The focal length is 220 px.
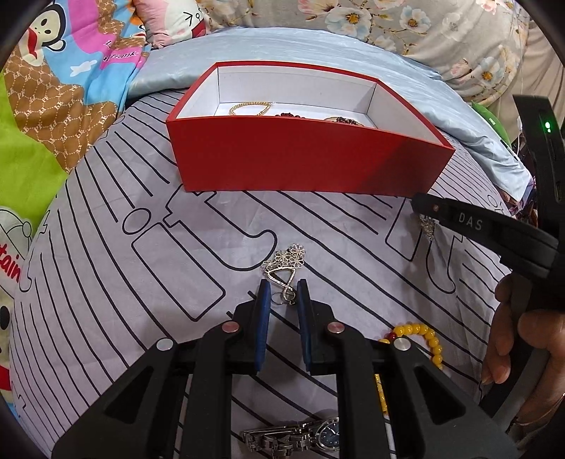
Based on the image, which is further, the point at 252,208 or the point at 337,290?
the point at 252,208

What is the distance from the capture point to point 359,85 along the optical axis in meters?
0.246

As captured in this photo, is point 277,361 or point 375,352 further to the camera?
point 277,361

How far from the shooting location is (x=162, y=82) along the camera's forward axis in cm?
26.2

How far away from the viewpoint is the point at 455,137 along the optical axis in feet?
1.098

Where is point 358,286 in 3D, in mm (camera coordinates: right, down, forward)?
(50, 37, 133)

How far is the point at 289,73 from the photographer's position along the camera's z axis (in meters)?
0.232

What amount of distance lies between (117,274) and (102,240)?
3.7 centimetres

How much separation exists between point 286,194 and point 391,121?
0.183 m

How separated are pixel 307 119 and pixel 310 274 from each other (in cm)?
9.5

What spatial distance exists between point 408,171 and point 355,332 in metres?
0.144

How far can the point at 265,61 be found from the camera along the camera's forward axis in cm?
21.7

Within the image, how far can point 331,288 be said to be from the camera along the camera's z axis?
0.130 meters

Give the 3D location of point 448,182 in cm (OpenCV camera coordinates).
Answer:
(21.3, -6.0, 21.4)

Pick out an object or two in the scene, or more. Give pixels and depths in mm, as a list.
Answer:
- striped grey sheet [105,247]: 124 mm

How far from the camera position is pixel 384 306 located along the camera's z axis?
4.95 inches

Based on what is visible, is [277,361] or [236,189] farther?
[236,189]

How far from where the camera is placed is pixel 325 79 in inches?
9.48
